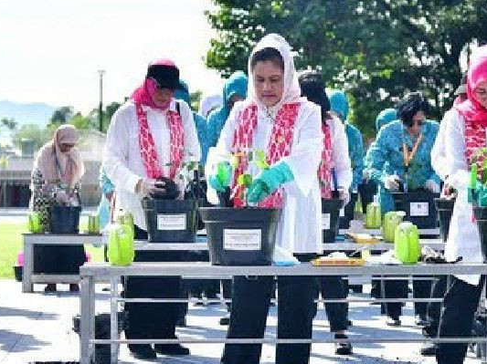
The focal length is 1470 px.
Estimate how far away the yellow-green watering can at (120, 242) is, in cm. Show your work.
Endpoints: (120, 224), (120, 266)
Real size ≈ 17.6 cm
Apparent size = 266 - 224 = 42 px
Distance = focal length * real size / apparent size = 1470 * 17.6 / 42 = 616.0 cm
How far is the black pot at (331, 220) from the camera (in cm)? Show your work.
Endpoints: (331, 197), (333, 242)
Real size ≈ 27.6 cm
Apparent size = sqrt((333 - 331)^2 + (242 - 197)^2) = 45 px
Distance = focal length * real size / apparent size = 1470 * 27.6 / 45 = 901.6 cm
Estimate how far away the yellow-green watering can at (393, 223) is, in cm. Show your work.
Endpoints: (396, 211), (386, 242)
Real size ≈ 20.7 cm
Apparent size = sqrt((396 - 386)^2 + (242 - 211)^2) = 33 px
Distance = focal length * real size / apparent size = 1470 * 20.7 / 33 = 922.1 cm
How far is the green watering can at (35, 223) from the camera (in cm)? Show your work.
Endpoints: (34, 211), (34, 233)
Real size ≈ 19.8 cm
Apparent size = 233 - 211 = 22 px
Distance = focal length * real size / apparent size = 1470 * 19.8 / 22 = 1323.0 cm
